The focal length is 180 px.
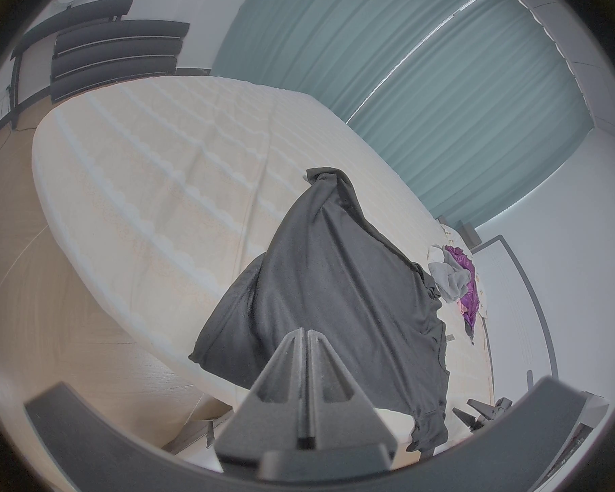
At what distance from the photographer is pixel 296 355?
72 mm

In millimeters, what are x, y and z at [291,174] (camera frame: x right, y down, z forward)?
(-32, -145, 339)

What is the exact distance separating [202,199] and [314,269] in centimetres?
17.9

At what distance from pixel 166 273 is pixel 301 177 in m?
0.299

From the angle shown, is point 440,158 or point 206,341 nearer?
point 206,341

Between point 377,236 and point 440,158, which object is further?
point 440,158

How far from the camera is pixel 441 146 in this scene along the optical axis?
3.811 feet

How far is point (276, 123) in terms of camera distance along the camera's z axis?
43.2 centimetres

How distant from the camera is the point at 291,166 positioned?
1.151ft

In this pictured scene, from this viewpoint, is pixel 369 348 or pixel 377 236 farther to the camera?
pixel 377 236

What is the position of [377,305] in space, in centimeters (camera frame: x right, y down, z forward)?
(12.0, 10.2, 28.2)

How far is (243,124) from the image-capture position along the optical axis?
13.26 inches

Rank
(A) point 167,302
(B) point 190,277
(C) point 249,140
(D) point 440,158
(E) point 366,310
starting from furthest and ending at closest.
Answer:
(D) point 440,158 → (C) point 249,140 → (E) point 366,310 → (B) point 190,277 → (A) point 167,302

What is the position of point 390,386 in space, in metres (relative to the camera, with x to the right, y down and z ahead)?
(0.134, 0.227, 0.220)

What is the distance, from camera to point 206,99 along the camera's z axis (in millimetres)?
314

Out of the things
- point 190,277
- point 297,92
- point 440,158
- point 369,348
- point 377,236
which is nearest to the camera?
point 190,277

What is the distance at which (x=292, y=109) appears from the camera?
1.940 ft

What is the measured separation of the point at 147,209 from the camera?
150mm

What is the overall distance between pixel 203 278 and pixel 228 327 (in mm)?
55

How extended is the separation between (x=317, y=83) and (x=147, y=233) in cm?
184.2

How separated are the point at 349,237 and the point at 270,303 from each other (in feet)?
0.686

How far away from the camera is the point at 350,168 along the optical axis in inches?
22.31

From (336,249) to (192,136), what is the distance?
31.7 cm
